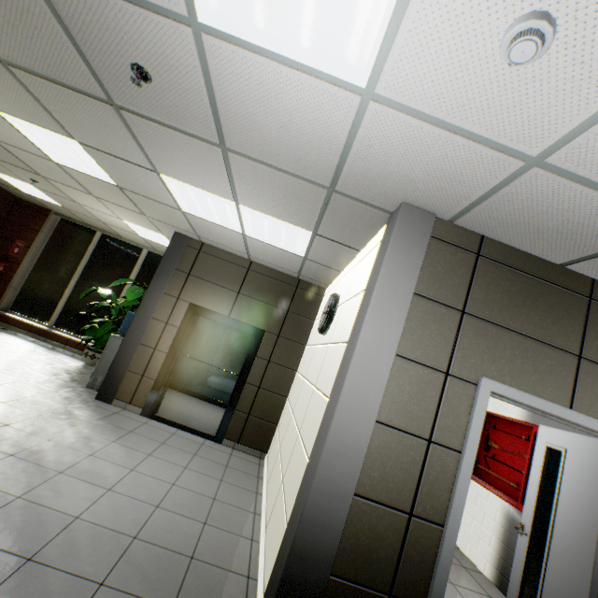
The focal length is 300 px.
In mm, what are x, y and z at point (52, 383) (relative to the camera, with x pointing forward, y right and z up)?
(5129, -4223, -1451)

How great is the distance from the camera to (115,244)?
8492mm

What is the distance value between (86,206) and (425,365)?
741 centimetres

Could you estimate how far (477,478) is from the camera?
4.62 m

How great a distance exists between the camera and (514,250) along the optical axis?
246 cm

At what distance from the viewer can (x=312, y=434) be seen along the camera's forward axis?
8.52ft

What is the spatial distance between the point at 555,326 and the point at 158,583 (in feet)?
11.7

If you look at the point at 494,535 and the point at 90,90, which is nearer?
the point at 90,90

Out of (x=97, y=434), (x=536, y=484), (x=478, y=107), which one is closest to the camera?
(x=478, y=107)

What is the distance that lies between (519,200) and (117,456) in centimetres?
474

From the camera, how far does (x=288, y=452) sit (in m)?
3.40

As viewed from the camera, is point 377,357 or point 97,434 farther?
point 97,434

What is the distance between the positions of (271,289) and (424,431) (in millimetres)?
4061

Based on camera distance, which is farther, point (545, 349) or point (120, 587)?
point (545, 349)

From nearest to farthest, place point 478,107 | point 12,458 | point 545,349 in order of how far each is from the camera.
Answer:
point 478,107 → point 545,349 → point 12,458

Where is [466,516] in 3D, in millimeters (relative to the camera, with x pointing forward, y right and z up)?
(4695, 2634, -3411)

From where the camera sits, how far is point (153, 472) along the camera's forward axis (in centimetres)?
356

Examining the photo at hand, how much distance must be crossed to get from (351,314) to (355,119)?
1.61 m

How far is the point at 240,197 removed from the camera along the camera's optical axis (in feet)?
11.1

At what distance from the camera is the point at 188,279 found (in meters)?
5.66

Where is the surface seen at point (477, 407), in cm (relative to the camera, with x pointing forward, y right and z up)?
(216, 130, -79)

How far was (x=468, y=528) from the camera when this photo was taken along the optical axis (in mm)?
4582

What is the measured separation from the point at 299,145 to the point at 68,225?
9066 mm
